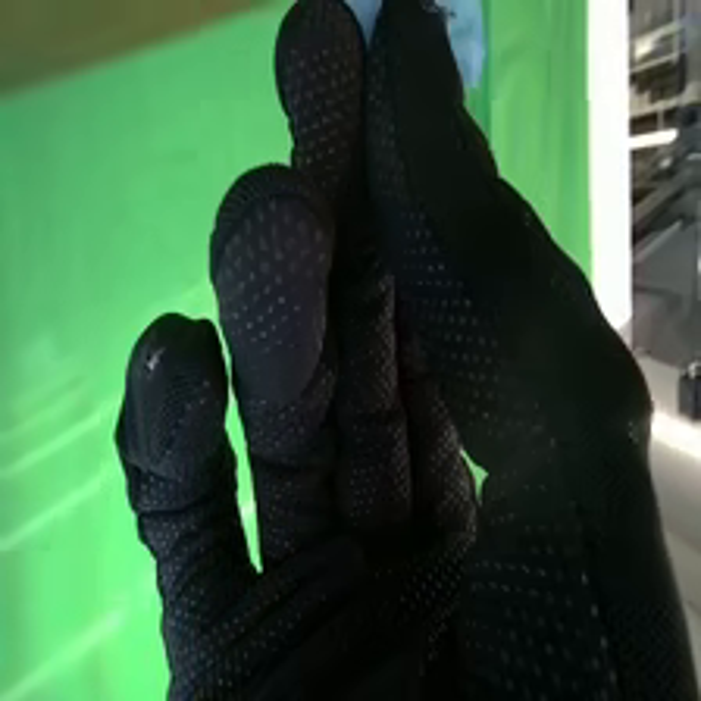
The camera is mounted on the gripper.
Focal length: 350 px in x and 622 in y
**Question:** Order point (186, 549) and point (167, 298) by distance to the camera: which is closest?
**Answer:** point (186, 549)

